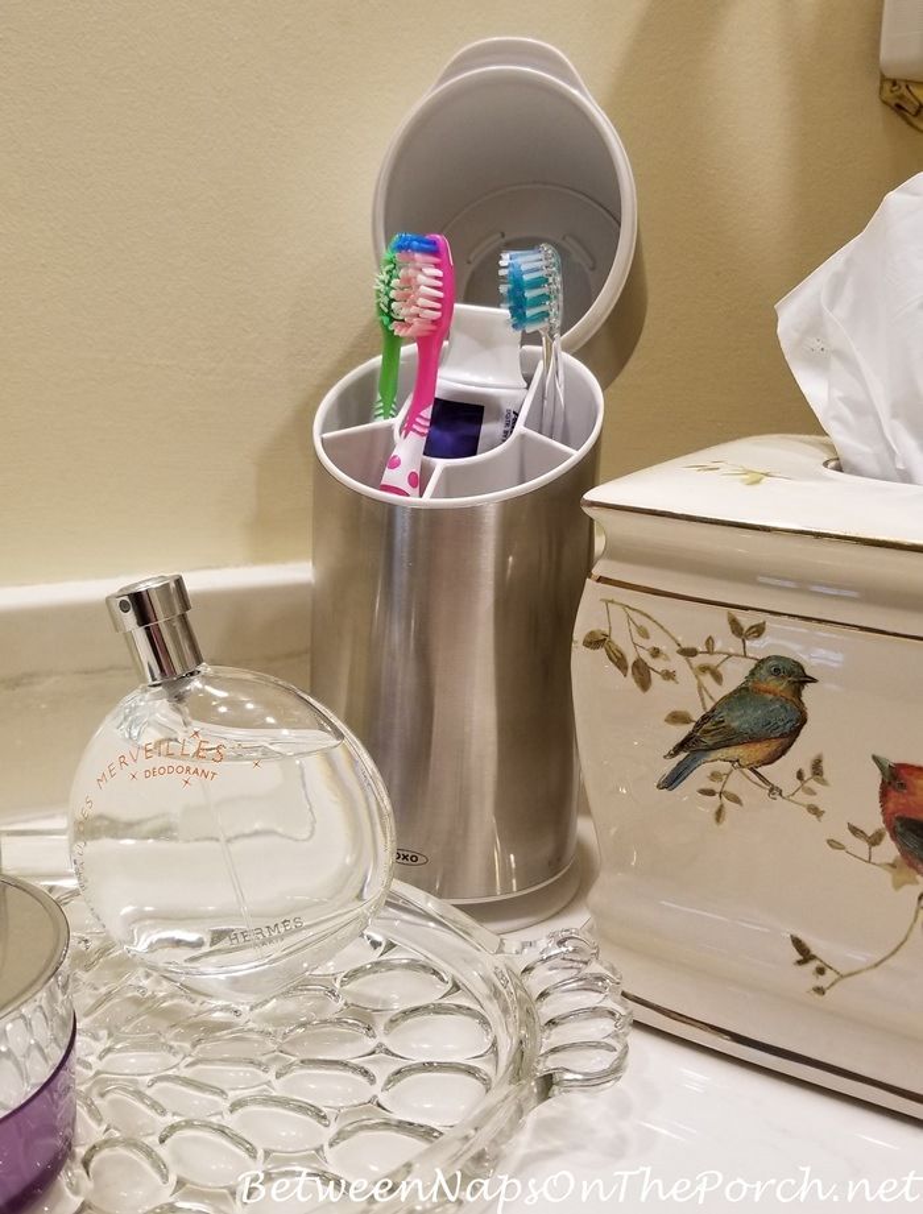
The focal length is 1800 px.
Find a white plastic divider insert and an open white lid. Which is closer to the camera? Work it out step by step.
White plastic divider insert: at (466, 473), depth ≈ 58.9 cm
Open white lid: at (522, 189), depth ≈ 67.1 cm
Comparison: 58.9 < 67.1
Answer: white plastic divider insert
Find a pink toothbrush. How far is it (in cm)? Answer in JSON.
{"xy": [430, 335], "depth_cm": 59.3}
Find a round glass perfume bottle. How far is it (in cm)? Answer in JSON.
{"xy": [226, 817], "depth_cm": 53.5}
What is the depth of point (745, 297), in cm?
76.3
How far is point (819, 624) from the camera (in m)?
0.502
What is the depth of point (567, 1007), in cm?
50.6
